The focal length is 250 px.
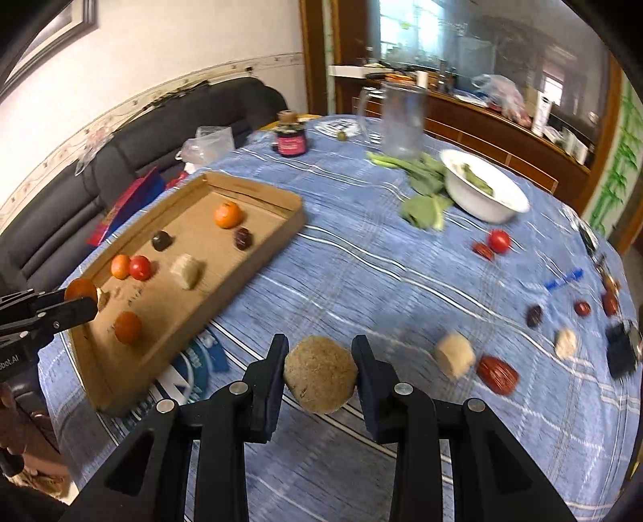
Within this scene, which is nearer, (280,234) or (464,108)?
(280,234)

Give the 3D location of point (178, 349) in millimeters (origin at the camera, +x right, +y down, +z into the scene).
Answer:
(-126, 66, 191)

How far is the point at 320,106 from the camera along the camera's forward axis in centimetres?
127.2

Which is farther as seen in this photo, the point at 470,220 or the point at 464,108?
the point at 464,108

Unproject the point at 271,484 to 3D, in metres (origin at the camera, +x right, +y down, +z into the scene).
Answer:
(-0.033, 0.149, 0.128)

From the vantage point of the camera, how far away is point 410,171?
356 mm

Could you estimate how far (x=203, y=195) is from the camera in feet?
1.169

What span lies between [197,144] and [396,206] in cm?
70.6

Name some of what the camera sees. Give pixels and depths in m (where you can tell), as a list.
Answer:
- white bowl (484, 192)
- tray (261, 245): 0.231 m
- tomato (499, 241): 0.242 m
- clear jug (402, 120)
- rough tan ball (320, 375): 0.090 m
- blue pen (564, 280)

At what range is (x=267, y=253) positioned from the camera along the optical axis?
24.7 centimetres

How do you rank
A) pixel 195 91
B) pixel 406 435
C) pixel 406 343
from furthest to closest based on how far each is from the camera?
pixel 195 91, pixel 406 343, pixel 406 435

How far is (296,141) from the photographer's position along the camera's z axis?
40.4cm

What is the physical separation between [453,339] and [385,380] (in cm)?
12.0

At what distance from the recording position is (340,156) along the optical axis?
1.362 feet

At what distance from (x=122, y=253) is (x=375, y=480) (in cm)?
39.5

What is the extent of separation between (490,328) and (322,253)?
0.192m

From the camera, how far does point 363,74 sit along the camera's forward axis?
78.4 cm

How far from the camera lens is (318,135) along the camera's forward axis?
1.591 feet
